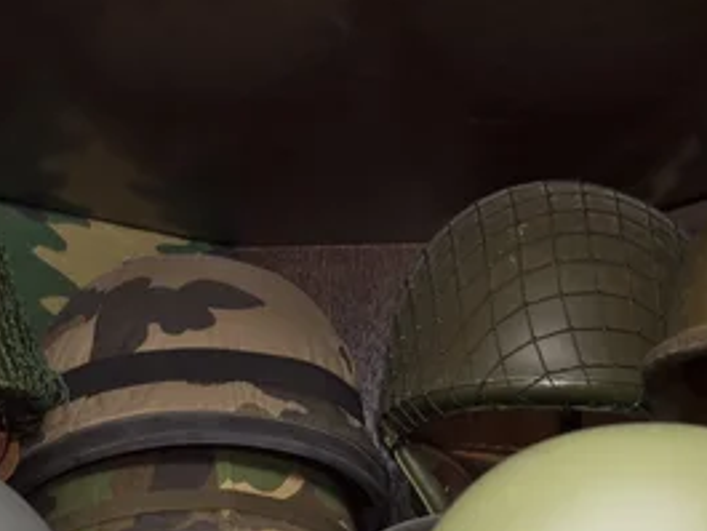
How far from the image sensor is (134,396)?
1.88 metres

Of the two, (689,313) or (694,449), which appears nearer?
(694,449)

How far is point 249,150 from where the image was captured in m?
2.10

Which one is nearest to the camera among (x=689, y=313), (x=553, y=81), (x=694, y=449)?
(x=694, y=449)

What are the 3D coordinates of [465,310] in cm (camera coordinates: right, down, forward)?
(9, 4, 182)

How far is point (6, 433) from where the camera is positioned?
1.86 meters

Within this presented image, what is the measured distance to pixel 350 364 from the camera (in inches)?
79.6

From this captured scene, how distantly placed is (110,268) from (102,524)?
0.48m

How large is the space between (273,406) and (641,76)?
40 centimetres

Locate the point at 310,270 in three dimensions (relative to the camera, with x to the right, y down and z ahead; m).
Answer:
(-0.04, 0.01, 2.33)

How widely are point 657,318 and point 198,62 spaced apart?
0.43 metres

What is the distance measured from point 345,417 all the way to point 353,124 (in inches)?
10.5

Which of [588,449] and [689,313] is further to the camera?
[689,313]

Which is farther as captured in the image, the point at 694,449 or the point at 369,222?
the point at 369,222

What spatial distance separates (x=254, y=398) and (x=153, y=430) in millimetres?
89

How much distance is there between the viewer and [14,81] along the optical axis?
77.4 inches

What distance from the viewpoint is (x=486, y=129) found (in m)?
2.03

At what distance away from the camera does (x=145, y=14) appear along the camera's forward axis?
184 centimetres

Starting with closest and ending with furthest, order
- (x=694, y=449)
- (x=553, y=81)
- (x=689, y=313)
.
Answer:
(x=694, y=449), (x=689, y=313), (x=553, y=81)

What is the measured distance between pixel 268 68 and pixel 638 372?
16.1 inches

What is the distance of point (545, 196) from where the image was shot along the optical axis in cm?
186

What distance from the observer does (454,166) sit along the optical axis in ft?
6.94

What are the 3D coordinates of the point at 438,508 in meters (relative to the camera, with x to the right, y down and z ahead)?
(0.07, 0.19, 1.86)
